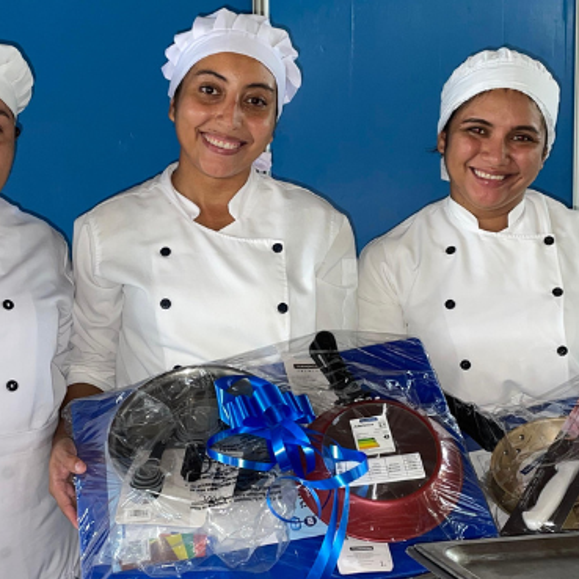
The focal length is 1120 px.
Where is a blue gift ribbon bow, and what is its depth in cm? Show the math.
Position in the image: (289, 457)
Endpoints: (242, 377), (339, 556)
Size in pixels = √((339 - 242)² + (556 - 377)²) = 204 px
Real size ≈ 23.7 cm
Distance from the camera = focal length · real size / size in pixels = 1120 · 23.7 / 204 = 130.1 cm
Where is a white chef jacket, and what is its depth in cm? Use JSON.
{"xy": [518, 297], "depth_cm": 177.0}
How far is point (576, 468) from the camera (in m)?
1.334
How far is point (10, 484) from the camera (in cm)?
156.5
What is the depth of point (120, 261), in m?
1.663
